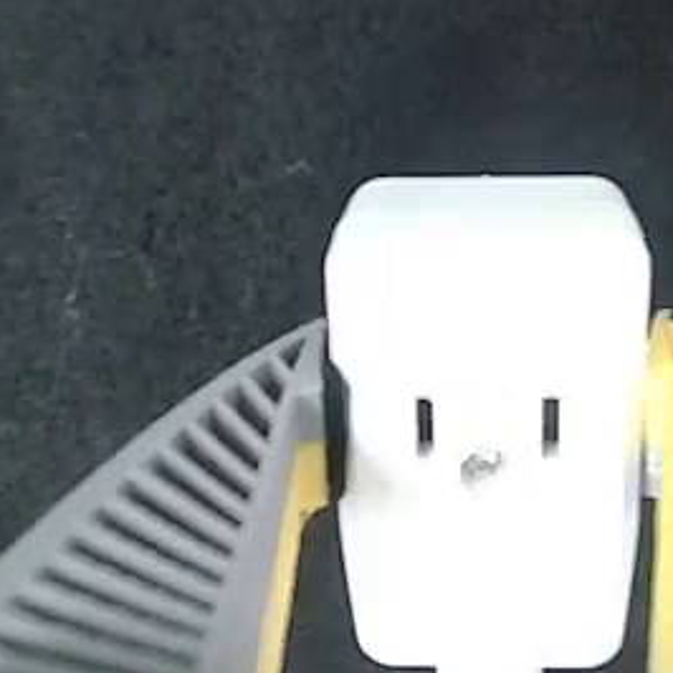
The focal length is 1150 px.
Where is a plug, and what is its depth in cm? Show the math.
Pixel: (487, 297)
Edges: (347, 446), (638, 446)
Apparent span = 638 - 347 = 291 px
Real span ~ 2.8 cm
Distance = focal length * real span / apparent span = 1150 * 2.8 / 291 = 11.1 cm
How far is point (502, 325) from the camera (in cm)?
10.9
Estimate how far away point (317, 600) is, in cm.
13.7
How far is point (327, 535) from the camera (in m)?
0.14
